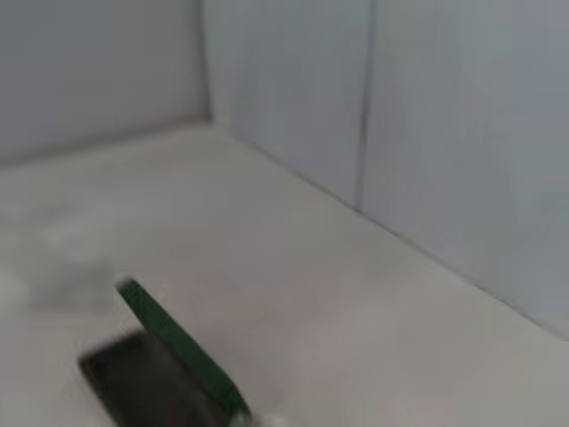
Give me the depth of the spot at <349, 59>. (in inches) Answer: Its depth is about 24.5in.
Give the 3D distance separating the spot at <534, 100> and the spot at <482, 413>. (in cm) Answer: It's about 26.4cm.
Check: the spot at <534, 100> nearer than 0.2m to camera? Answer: No
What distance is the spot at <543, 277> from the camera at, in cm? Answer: It's about 50.5cm away.
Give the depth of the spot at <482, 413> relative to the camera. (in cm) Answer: Close to 45.1cm.
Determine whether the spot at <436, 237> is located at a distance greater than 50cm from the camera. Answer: Yes
